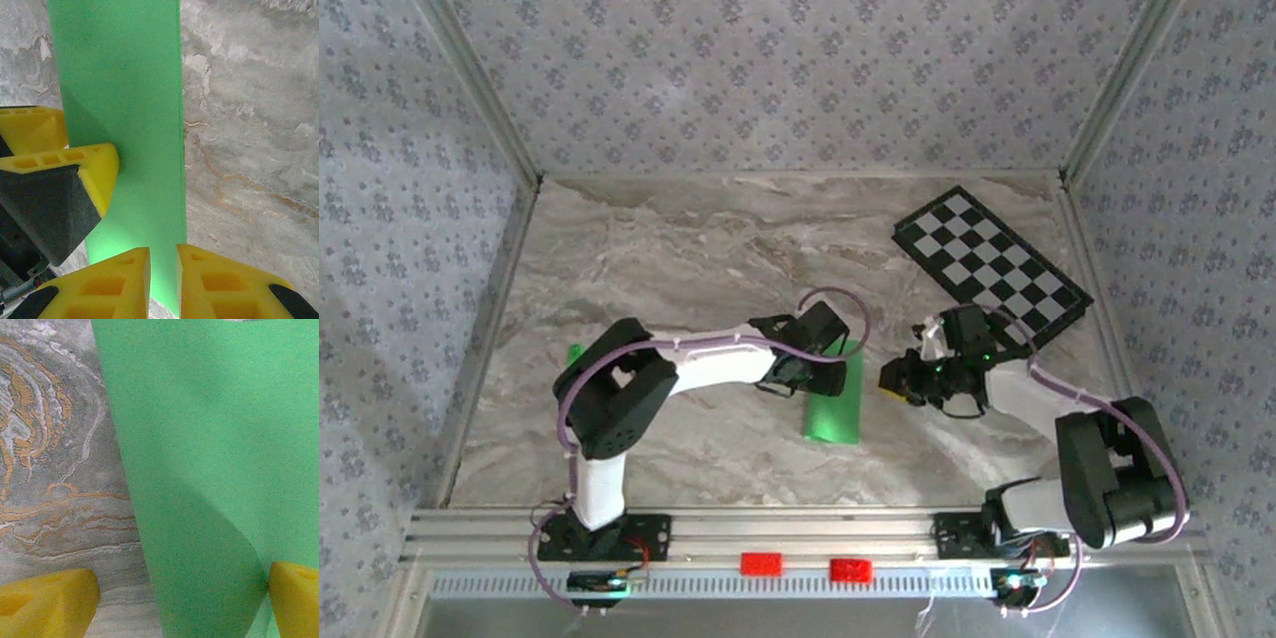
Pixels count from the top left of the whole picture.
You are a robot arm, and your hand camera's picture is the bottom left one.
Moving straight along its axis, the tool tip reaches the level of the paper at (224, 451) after 1.5 cm.
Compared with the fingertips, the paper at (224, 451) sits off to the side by 1.6 cm right.
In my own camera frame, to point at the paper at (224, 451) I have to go up.
